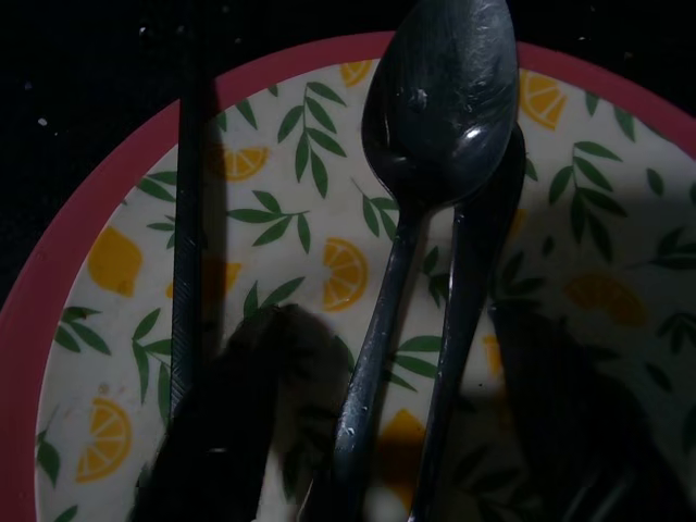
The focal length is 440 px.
Tell me the distance from the viewpoint to the metal spoon seen at (435, 121). Answer: 0.120 m.
How far is the point at (443, 374) from me, looking through this camera? Answer: 0.108 m.
How far is the point at (348, 378) from me, looking through this camera? Answer: 0.111 m.
I'd like to know the distance between the point at (410, 487) and the metal spoon seen at (435, 121). Answer: 0.094 m.
